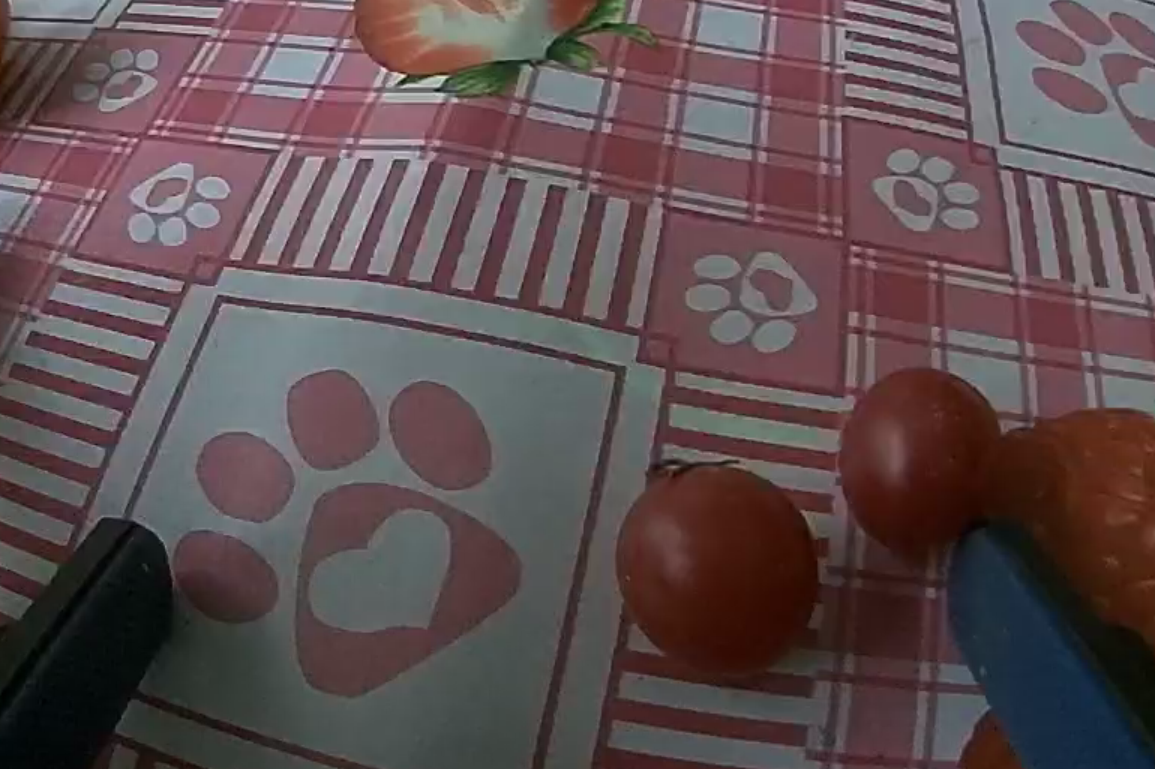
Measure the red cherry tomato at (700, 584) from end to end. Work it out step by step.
Real size ≈ 2.2 cm
Edge pixels: (648, 637), (786, 499)
Size in pixels = √((786 - 648)² + (637 - 499)²) = 195 px
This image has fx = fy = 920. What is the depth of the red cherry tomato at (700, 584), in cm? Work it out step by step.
Distance = focal length · real size / size in pixels = 920 · 2.2 / 195 = 10.4 cm
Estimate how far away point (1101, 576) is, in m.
0.107
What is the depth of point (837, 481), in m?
0.118
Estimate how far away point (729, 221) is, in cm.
14.4
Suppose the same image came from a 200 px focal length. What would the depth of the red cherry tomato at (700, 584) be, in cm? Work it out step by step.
Distance = focal length · real size / size in pixels = 200 · 2.2 / 195 = 2.3 cm
